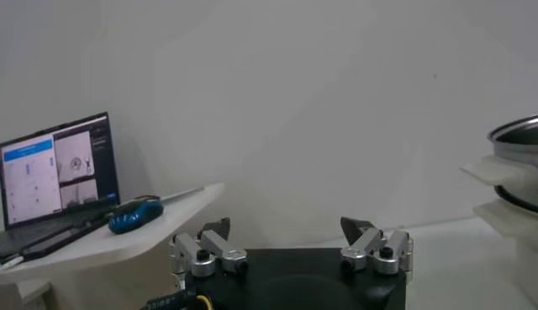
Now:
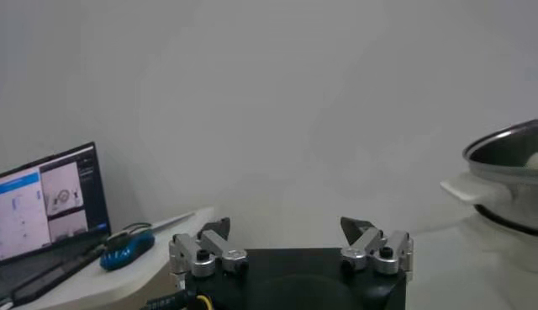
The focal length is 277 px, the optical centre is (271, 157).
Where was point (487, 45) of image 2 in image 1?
[520, 29]
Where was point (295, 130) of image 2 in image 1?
[309, 110]
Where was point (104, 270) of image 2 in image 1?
[113, 233]
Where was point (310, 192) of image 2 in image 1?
[321, 175]
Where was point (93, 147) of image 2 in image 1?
[106, 117]
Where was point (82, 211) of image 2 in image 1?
[93, 180]
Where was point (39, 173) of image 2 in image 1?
[52, 141]
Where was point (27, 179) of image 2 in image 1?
[40, 146]
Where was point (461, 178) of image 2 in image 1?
[484, 160]
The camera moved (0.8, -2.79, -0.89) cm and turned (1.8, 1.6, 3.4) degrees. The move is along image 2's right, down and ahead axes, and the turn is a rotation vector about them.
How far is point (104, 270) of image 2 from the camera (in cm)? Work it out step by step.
Same point in image 1: (113, 233)
Lens distortion: small
Without the rotation = (113, 233) rotated by (-1.8, -1.6, -3.4) degrees = (106, 254)
Shift in y = 254 - 270 = -16 px
Pixels from centre = 254 - 157 = 97 px
Depth = (focal length × move down - pixels from centre × move ahead) / shift = (277 × (-2.79) - 97 × (-0.89)) / (-16) = (-772.83 - (-86.33)) / (-16) = -686.5 / (-16) = 42.9 cm
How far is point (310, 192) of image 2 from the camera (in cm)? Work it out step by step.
Same point in image 1: (321, 175)
Lens distortion: small
Without the rotation = (321, 175) rotated by (-1.8, -1.6, -3.4) degrees = (314, 181)
Shift in y = 181 - 192 = -11 px
Pixels from centre = 181 - 157 = 24 px
Depth = (focal length × move down - pixels from centre × move ahead) / shift = (277 × (-2.79) - 24 × (-0.89)) / (-11) = (-772.83 - (-21.36)) / (-11) = -751.47 / (-11) = 68.3 cm
